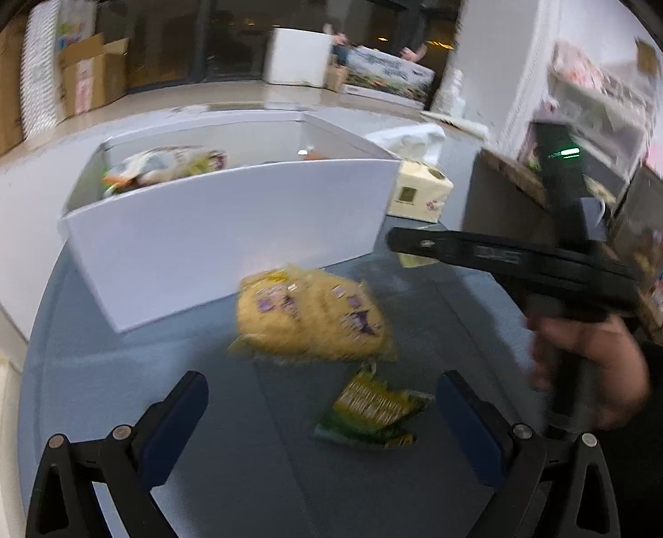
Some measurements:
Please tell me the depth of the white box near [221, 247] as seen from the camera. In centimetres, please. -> 20.0
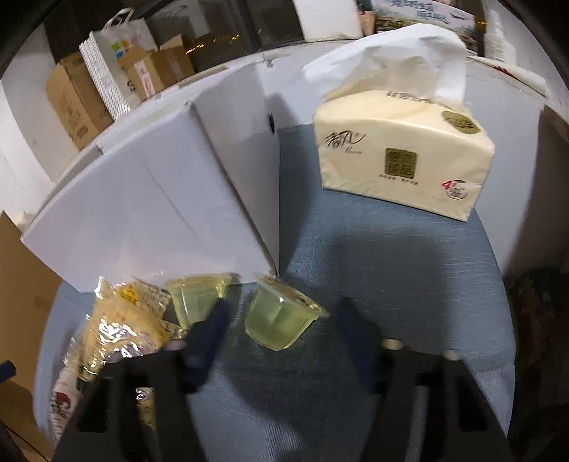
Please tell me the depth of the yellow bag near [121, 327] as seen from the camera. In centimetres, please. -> 11.1
